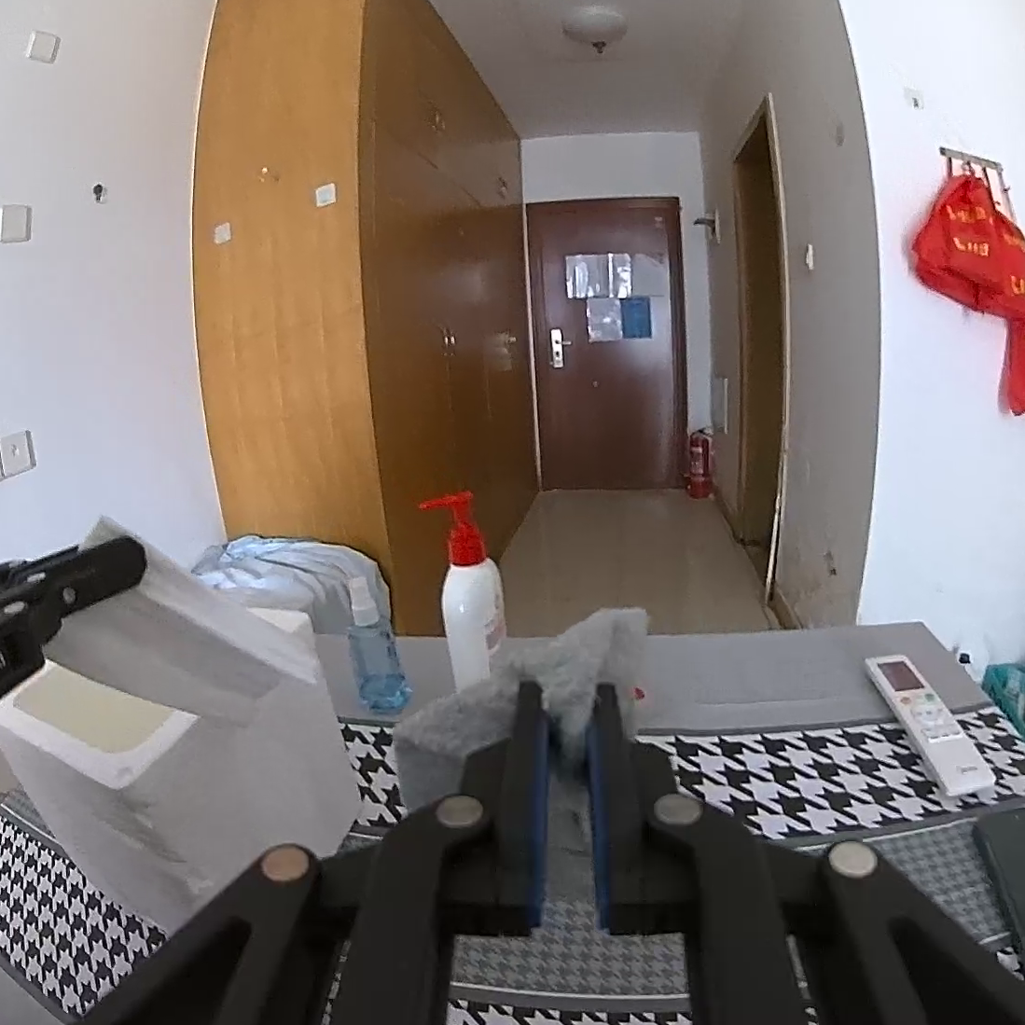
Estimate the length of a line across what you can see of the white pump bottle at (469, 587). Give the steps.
Real span ≈ 4.8 cm
Endpoints: (441, 593), (502, 582)
Span in the image = sqrt((502 - 441)^2 + (593 - 582)^2) = 62 px
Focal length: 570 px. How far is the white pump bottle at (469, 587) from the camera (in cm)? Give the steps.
Depth = focal length * real span / span in the image = 570 * 4.8 / 62 = 44.1 cm
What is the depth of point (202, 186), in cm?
119.1
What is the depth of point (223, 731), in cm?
23.9
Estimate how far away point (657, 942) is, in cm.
26.6
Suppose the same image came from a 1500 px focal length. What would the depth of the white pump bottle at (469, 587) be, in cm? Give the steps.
Depth = focal length * real span / span in the image = 1500 * 4.8 / 62 = 116.1 cm
